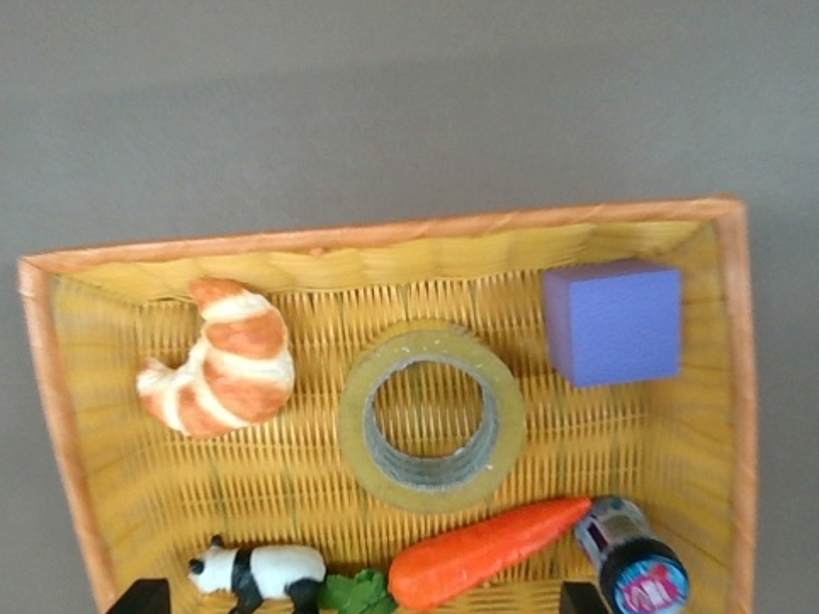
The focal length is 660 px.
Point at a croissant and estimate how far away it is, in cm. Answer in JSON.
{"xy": [237, 376], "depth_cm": 37.9}
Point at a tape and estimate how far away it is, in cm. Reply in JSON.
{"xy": [406, 482], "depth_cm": 40.2}
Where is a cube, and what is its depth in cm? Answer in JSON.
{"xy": [610, 312], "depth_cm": 36.0}
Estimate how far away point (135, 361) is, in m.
0.420
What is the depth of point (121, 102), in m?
0.397
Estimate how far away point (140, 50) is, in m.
0.391
